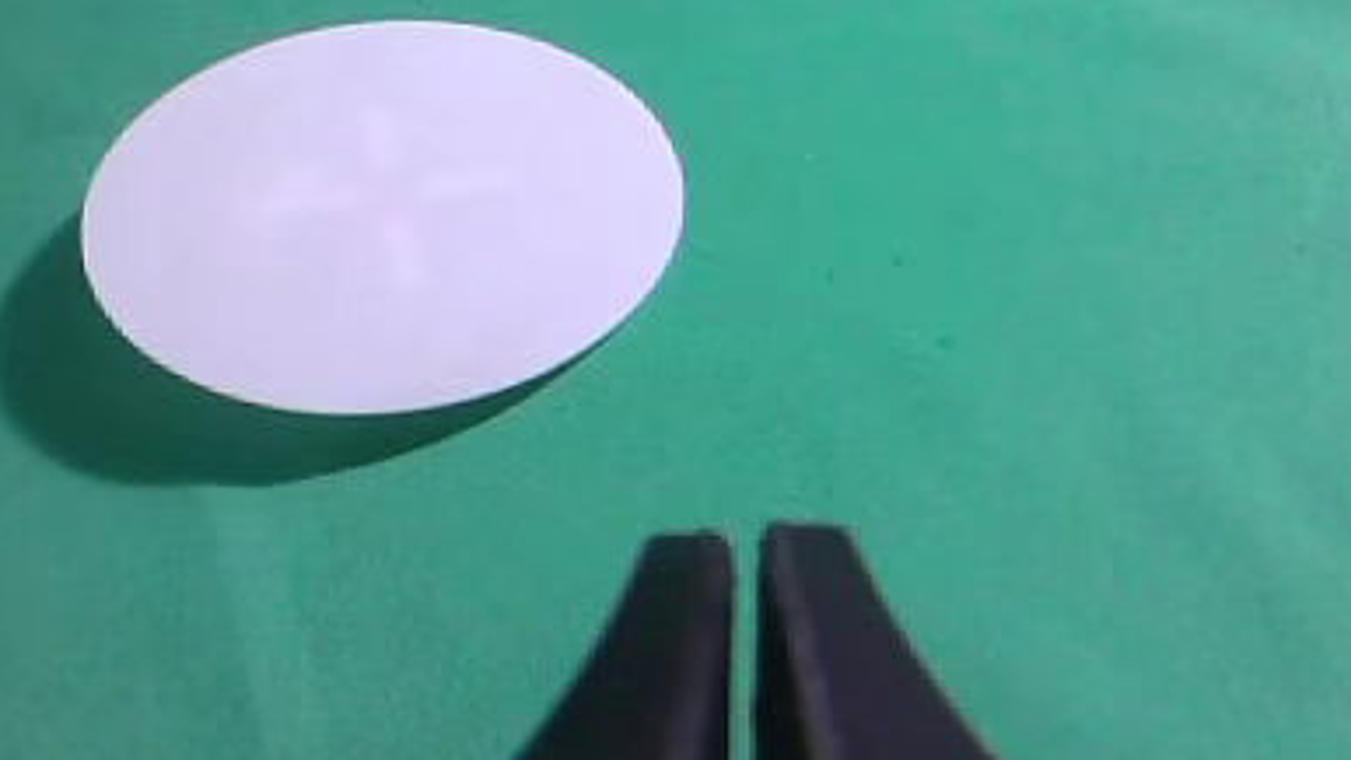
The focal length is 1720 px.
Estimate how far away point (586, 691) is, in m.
0.093
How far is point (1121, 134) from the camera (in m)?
0.350
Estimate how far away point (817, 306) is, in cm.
32.1
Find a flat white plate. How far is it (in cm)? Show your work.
Pixel: (379, 215)
Opposite edges: (82, 218), (684, 218)
Size in pixels = 684 - 82 = 602 px
Real size ≈ 11.8 cm
Distance from the camera = focal length × real size / size in pixels = 1720 × 11.8 / 602 = 33.7 cm
